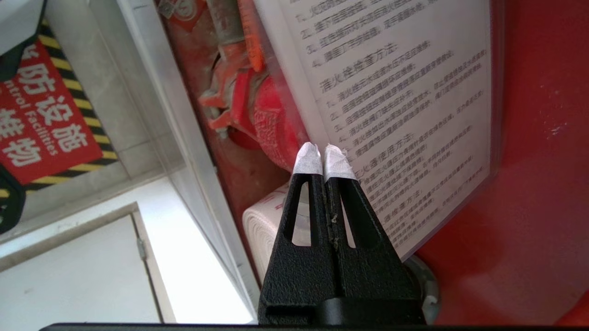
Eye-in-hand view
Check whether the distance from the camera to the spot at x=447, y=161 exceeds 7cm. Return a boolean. true
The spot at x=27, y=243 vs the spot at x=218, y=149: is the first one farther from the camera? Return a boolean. true
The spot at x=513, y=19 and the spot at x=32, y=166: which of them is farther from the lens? spot at x=32, y=166
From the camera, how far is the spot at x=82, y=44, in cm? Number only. 113.4
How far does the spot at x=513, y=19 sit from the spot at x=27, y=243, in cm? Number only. 155.9
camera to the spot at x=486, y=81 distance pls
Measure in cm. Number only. 17.5
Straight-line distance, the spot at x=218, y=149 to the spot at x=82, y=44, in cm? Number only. 112.9
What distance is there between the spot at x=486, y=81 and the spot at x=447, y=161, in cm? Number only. 5.3
